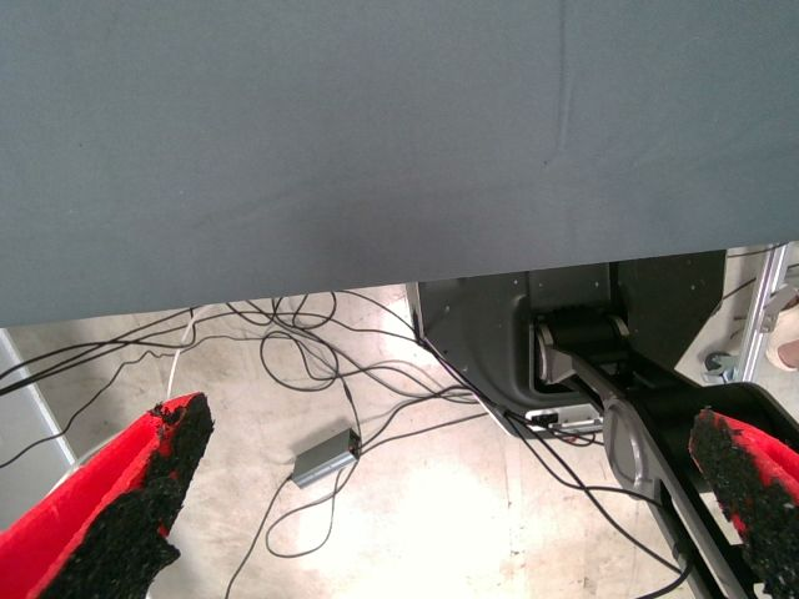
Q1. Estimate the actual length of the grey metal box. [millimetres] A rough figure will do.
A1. approximately 210 millimeters

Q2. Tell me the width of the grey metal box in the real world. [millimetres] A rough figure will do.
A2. approximately 86 millimeters

